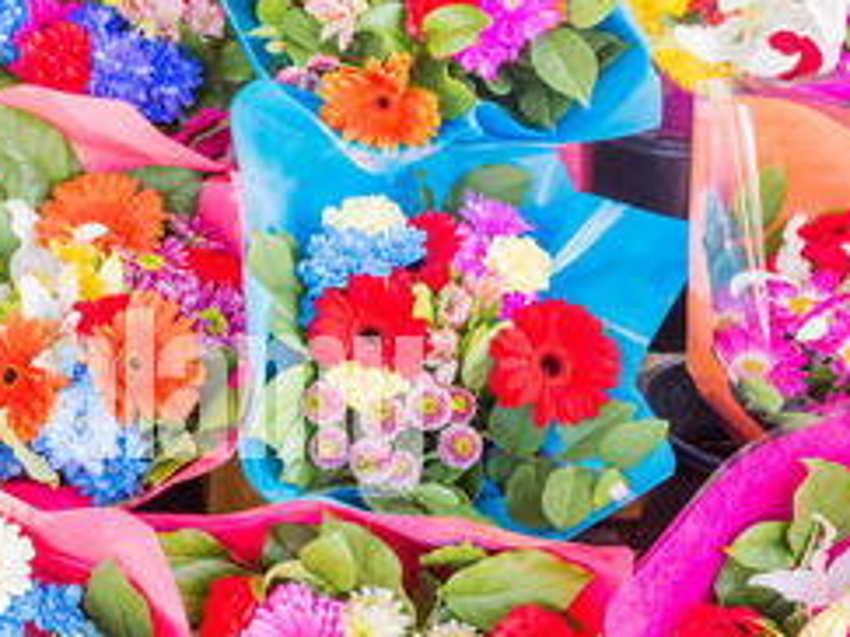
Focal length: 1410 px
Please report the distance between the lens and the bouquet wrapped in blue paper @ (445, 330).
Roughly 94.7 cm
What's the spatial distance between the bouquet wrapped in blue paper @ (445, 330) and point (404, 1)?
Roughly 23.9 cm
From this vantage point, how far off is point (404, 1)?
Roughly 99.1 cm
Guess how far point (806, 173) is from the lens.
Roughly 99.8 cm
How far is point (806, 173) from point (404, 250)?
Roughly 29.8 cm
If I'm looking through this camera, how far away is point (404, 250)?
Roughly 95.8 cm
